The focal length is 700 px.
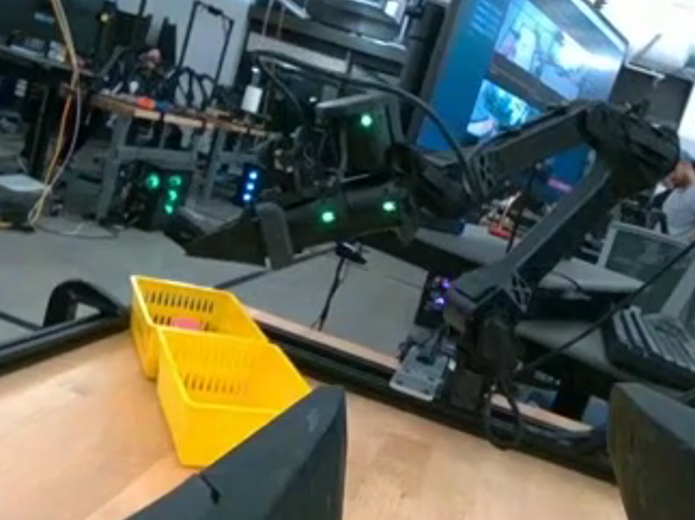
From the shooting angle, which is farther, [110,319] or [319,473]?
[110,319]

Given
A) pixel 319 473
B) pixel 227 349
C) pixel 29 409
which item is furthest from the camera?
pixel 227 349

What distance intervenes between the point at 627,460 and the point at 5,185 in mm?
4719

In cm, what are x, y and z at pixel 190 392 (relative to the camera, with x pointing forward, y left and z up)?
(64.6, 14.1, -12.1)

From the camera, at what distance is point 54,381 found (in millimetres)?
596

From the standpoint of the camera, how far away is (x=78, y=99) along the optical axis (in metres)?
4.417

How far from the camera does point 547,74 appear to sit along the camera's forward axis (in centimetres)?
139.7

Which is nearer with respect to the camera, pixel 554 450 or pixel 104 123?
pixel 554 450

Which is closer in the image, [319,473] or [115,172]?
[319,473]

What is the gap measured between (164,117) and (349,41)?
5.531 feet

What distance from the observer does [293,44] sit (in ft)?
17.976

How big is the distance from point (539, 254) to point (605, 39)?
1012 millimetres

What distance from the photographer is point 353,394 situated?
76.4 cm

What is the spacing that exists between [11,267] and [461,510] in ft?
11.335

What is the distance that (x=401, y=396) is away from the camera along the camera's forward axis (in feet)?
2.491

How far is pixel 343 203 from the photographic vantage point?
648 mm

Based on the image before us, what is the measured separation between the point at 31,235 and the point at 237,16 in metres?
2.312

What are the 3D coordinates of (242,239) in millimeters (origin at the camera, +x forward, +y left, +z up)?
(628, 91, 18)

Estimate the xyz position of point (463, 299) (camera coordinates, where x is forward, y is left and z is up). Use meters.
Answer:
(0.732, -0.125, -0.042)

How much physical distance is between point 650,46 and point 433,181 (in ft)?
15.835

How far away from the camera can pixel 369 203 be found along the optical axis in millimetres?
652

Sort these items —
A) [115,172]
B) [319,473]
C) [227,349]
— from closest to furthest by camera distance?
[319,473], [227,349], [115,172]

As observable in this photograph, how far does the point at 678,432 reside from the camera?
8.1 centimetres
